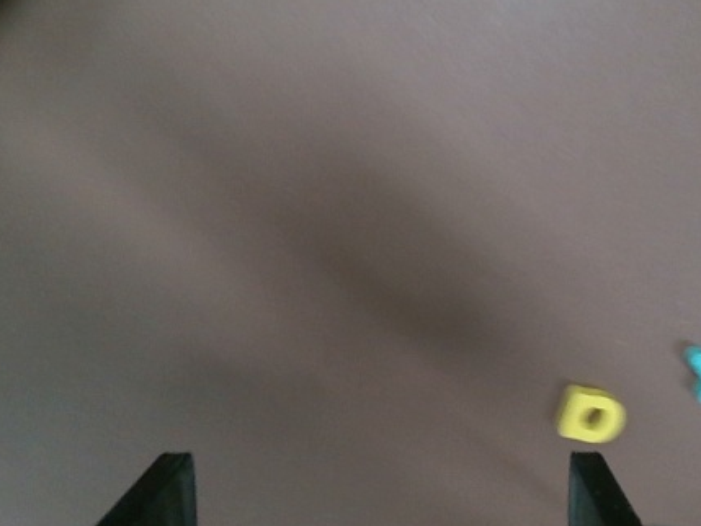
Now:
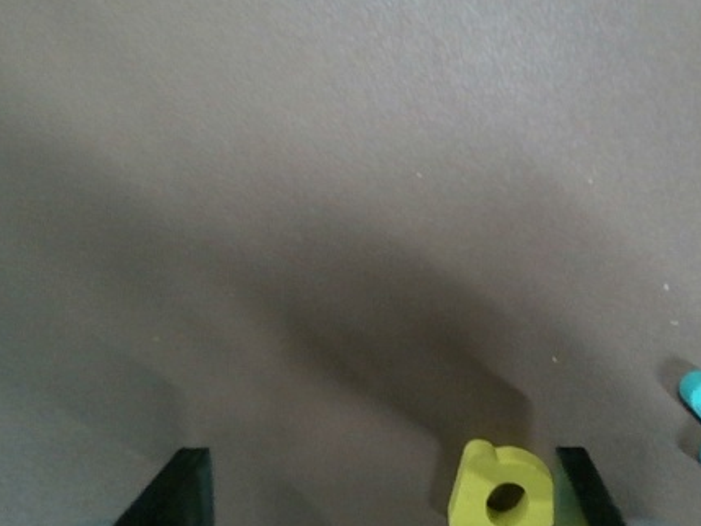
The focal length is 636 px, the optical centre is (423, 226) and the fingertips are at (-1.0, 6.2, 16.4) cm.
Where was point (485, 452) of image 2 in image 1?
[580, 390]
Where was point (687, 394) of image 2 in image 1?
[686, 359]
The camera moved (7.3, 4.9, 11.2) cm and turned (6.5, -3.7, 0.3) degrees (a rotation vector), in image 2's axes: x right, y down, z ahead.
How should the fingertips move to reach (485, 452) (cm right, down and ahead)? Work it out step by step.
Match in image 1: (580, 390)
Lens distortion: small
With the camera's turn undone = (580, 390) rotated by (-6.5, 3.7, -0.3) degrees = (632, 473)
Parallax in x = 632 - 485 = 147 px
Pixels from centre = 632 - 423 = 209 px
Depth = (focal length × move right - pixels from centre × move ahead) / parallax = (636 × 7.3 - 209 × 11.2) / 147 = (4642.8 - 2340.8) / 147 = 2302 / 147 = 15.7 cm
Right of the camera = (x - centre x) × depth / focal length = (485 - 423) × 15.7 / 636 = 1.5 cm
Down from the camera = (y - centre y) × depth / focal length = (452 - 226) × 15.7 / 636 = 5.6 cm
From the fingertips = (right, down, depth) - fingertips = (1.5, 5.6, 15.7) - (-1.0, 6.2, 16.4) = (2.5, -0.6, -0.7) cm
Between the fingers? maybe
